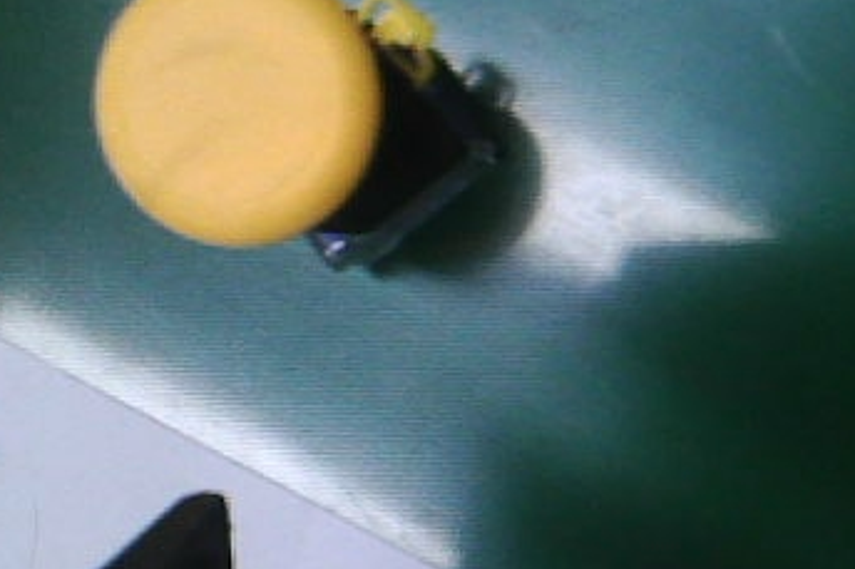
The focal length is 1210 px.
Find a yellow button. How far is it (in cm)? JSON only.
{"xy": [239, 103], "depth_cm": 15.0}
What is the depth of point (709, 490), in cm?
21.7
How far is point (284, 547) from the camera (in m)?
0.296
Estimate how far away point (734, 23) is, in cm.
21.8
